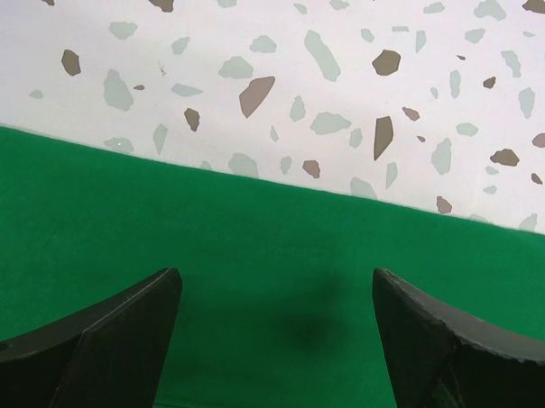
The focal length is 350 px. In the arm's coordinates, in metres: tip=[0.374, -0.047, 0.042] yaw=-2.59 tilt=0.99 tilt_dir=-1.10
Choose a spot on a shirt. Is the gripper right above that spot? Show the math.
Shirt: at (271, 243)
Going straight down, the gripper lands at: (269, 275)
Offset right in the image ≈ 0.001 m
Offset up in the image ≈ 0.016 m
Image right, in the arm's axes = (cos(yaw), sin(yaw)) = (cos(-2.59), sin(-2.59)) = (-0.852, -0.524)
Image up, in the arm's axes = (-sin(yaw), cos(yaw)) = (0.524, -0.852)
Move = offset right × image right + offset up × image up = 0.001 × (-0.852, -0.524) + 0.016 × (0.524, -0.852) = (0.008, -0.014) m
Goal = tip + move = (0.374, -0.047) + (0.008, -0.014) = (0.382, -0.061) m
Distance to move = √(0.008² + (-0.014)²) = 0.016 m
Lined up (within 0.02 m)? 0.016 < 0.02, so yes
